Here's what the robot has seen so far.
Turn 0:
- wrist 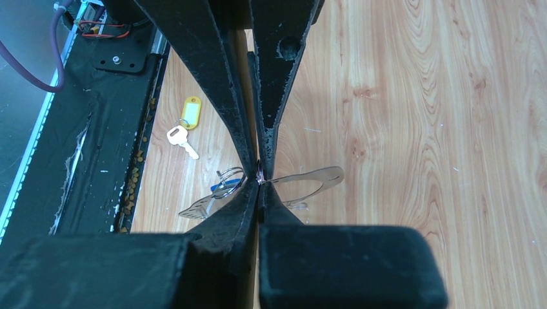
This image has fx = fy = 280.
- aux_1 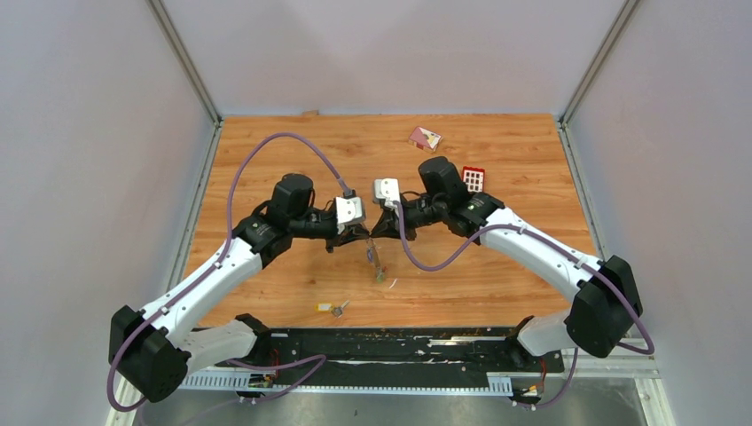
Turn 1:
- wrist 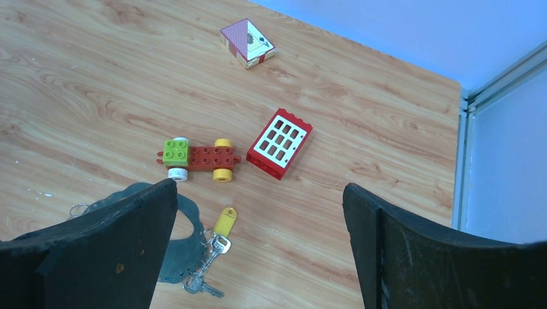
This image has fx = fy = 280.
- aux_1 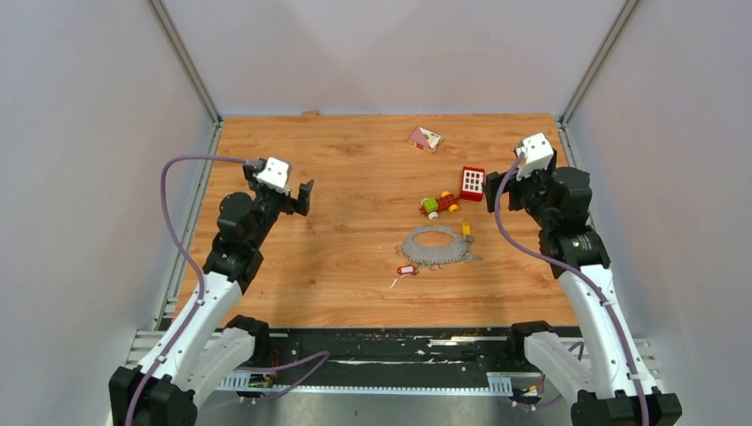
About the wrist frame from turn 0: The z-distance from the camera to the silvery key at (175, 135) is 36 cm.
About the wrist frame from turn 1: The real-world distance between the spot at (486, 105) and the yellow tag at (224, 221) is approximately 57 cm.
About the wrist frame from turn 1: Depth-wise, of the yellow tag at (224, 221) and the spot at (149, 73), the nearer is the yellow tag at (224, 221).
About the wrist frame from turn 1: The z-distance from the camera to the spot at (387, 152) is 48 cm.
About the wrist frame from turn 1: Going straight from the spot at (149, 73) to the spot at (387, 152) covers 44 cm.
